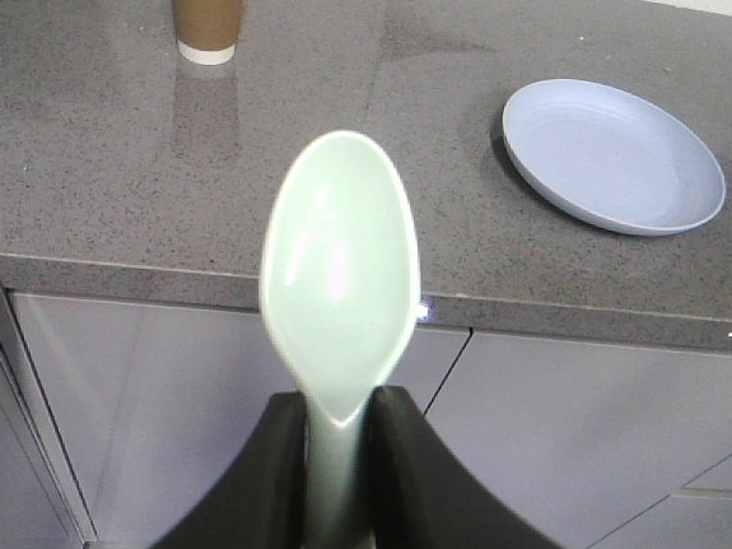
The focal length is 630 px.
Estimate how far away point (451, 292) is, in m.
0.520
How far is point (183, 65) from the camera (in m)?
0.660
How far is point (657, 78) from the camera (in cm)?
80.8
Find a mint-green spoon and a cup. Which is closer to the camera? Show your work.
Mint-green spoon: pixel (339, 269), depth ≈ 13.4 cm
Cup: pixel (206, 27), depth ≈ 63.5 cm
Compare the depths: 13.4 < 63.5
Closer: mint-green spoon
